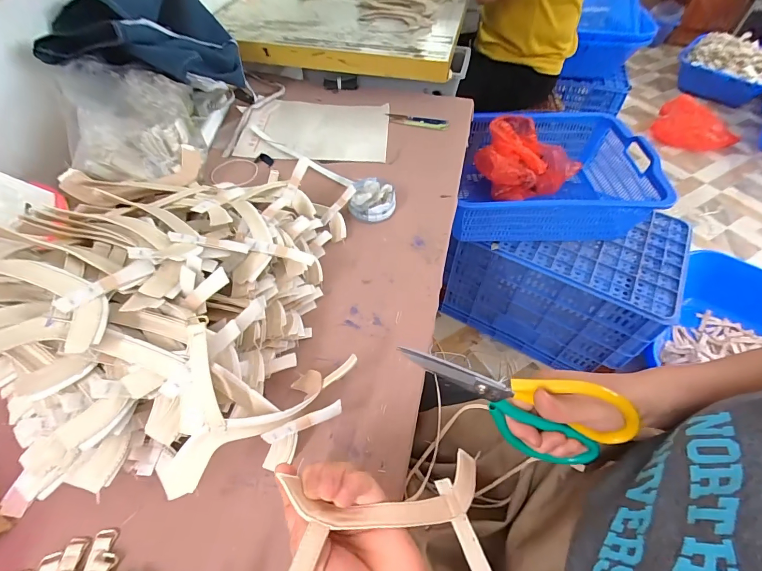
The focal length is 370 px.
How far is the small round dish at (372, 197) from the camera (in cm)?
53.8
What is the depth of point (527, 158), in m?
0.93
